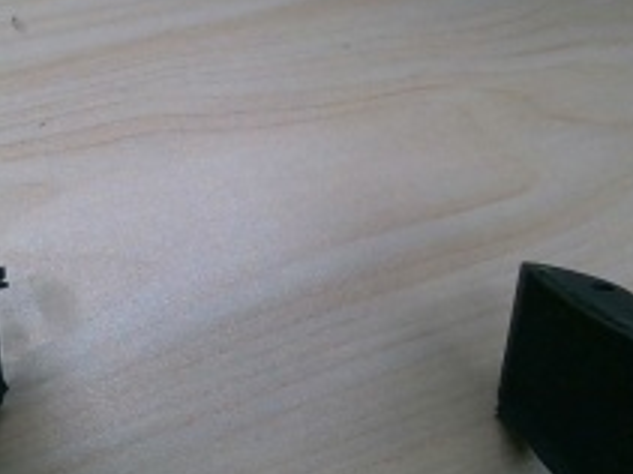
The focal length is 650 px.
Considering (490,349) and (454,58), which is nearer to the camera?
(490,349)

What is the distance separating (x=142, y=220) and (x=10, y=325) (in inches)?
1.16

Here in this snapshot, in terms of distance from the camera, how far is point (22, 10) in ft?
0.450

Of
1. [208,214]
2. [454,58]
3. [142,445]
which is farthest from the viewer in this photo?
[454,58]

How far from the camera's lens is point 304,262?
0.115 m

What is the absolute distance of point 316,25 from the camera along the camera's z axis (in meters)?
0.146

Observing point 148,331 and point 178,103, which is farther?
point 178,103

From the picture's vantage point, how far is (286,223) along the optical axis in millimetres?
119

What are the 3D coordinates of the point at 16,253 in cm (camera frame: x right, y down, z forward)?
(-5.2, 0.3, 10.7)

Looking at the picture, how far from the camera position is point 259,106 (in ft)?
0.433

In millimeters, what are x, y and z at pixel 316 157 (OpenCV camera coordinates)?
(-1, -15, 127)

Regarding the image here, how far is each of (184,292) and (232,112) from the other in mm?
41

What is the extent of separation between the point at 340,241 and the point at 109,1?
3.03 inches

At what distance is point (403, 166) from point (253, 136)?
0.029 m

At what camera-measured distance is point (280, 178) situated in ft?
0.405

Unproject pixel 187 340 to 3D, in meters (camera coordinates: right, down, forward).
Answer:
(-0.021, 0.017, 0.104)

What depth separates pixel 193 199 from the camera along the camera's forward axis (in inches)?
4.66

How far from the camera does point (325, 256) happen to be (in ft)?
0.381

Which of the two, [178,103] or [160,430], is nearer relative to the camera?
[160,430]

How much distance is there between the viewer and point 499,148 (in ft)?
0.442

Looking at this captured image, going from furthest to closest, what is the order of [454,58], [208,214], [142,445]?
[454,58] > [208,214] > [142,445]

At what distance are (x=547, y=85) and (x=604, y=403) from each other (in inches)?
3.44
